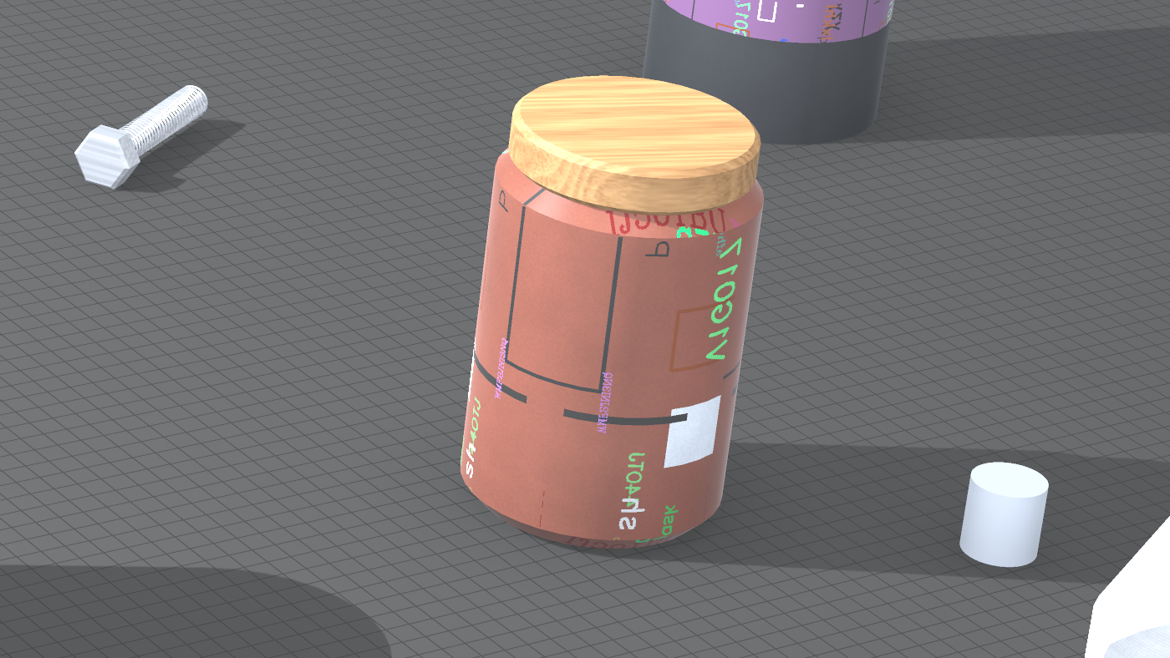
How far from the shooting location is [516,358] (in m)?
1.615

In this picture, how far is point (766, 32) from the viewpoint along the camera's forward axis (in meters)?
1.928

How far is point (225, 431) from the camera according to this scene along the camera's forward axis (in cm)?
167.9

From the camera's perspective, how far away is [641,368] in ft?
5.265

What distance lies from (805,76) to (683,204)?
356mm

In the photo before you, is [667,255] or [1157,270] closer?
[667,255]

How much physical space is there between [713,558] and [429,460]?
3.94 inches

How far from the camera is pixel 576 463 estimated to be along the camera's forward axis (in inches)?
63.70

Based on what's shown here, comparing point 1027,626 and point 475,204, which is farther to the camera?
point 475,204

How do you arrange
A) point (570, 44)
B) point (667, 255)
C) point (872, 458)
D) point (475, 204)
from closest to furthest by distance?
point (667, 255)
point (872, 458)
point (475, 204)
point (570, 44)

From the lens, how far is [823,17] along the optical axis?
192.8cm

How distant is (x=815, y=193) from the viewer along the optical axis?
6.262 ft

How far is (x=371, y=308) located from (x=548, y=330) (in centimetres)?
18.1

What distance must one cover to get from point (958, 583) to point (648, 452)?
0.348ft

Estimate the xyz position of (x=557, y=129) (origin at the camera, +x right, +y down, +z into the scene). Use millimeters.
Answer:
(-8, -60, 1602)

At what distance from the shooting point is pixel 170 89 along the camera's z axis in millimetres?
1927

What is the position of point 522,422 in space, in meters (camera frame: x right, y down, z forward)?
(-0.019, 0.028, 1.621)
